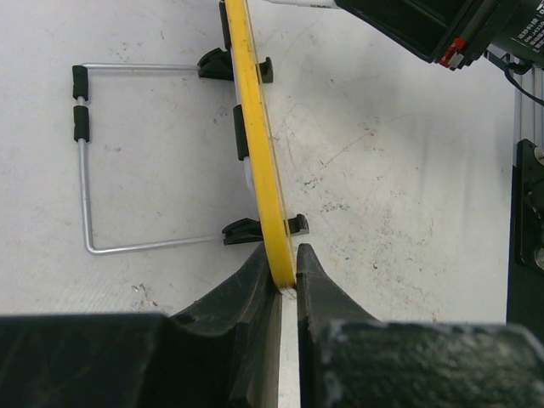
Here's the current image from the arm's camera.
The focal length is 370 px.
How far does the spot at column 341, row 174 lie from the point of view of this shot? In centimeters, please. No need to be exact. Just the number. 37
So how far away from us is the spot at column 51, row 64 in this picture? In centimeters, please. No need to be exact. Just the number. 30
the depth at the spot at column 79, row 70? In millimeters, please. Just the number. 305
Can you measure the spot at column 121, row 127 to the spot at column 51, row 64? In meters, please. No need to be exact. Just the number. 0.07
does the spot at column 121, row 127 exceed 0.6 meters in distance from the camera No
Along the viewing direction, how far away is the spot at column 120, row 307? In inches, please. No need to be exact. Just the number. 10
